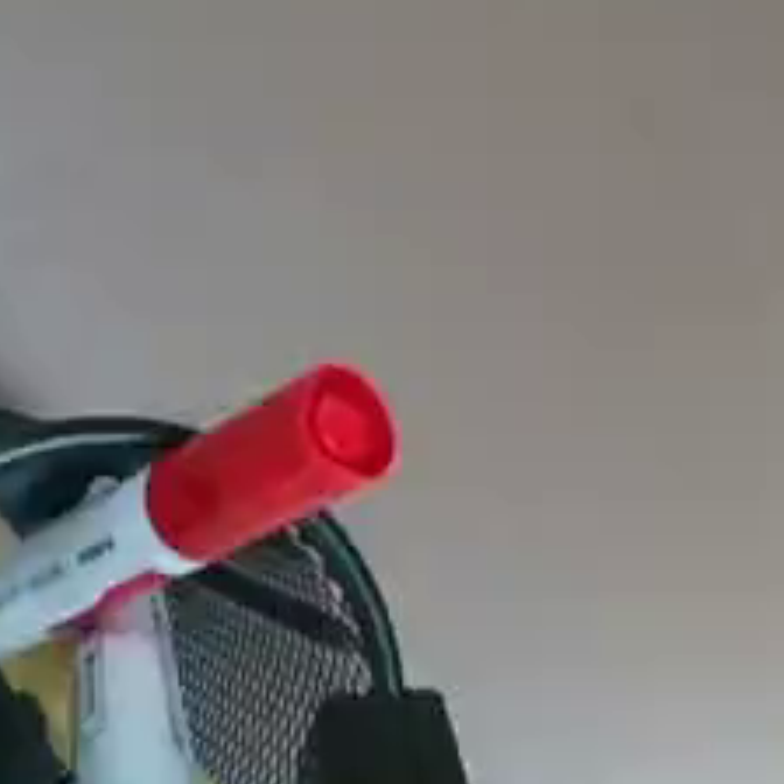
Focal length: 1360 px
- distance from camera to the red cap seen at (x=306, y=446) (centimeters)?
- 15.2 cm.
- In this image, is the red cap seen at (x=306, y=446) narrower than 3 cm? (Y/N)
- Y.
